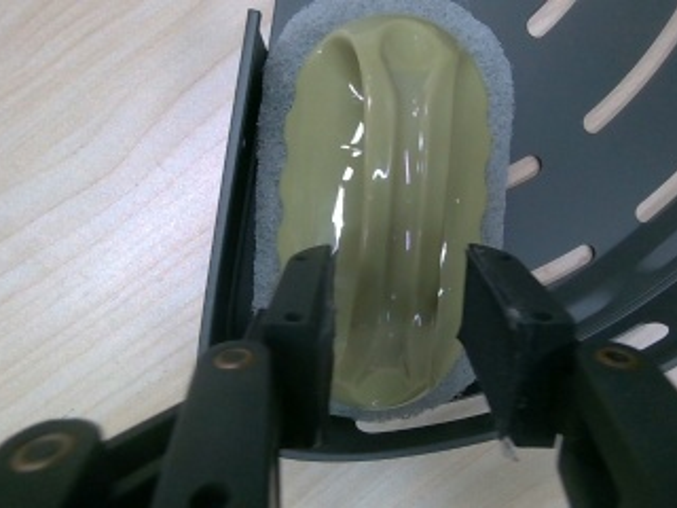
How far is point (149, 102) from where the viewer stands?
0.523 ft

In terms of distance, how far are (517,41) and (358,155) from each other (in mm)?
96

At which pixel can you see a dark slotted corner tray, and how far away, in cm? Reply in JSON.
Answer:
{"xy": [669, 104], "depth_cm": 16.6}

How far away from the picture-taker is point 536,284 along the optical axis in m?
0.084

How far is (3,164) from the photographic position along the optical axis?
161mm

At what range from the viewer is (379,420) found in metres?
0.152

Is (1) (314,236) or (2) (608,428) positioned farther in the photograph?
(1) (314,236)

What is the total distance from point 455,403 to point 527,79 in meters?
0.124

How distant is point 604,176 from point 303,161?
0.120 m

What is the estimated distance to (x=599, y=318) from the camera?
0.573ft

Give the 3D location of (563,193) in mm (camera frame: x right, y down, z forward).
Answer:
(85, -23, 169)

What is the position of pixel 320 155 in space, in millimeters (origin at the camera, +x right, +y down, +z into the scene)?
(-4, -24, 115)

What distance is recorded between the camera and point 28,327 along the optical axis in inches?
6.65

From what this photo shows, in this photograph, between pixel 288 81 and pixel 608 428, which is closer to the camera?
pixel 608 428

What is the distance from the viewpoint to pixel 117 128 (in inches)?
6.31

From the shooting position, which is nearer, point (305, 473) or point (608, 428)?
point (608, 428)

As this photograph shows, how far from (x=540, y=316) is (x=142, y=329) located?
0.143 meters

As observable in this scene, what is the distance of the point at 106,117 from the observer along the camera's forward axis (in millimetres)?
160
